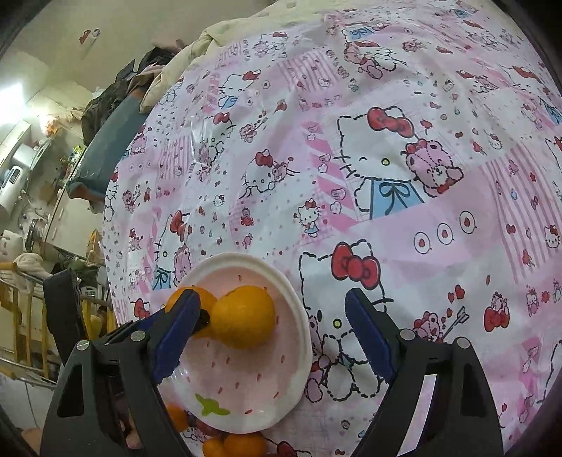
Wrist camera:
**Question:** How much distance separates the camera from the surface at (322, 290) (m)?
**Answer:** 0.173 m

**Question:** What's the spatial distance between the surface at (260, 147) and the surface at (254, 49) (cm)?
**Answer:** 38.7 cm

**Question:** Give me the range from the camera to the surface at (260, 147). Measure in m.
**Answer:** 0.264 m

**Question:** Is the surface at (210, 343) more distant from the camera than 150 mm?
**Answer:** yes

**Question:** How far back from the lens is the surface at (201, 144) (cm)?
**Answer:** 37.0 cm

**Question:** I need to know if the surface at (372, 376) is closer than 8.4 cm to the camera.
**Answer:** no

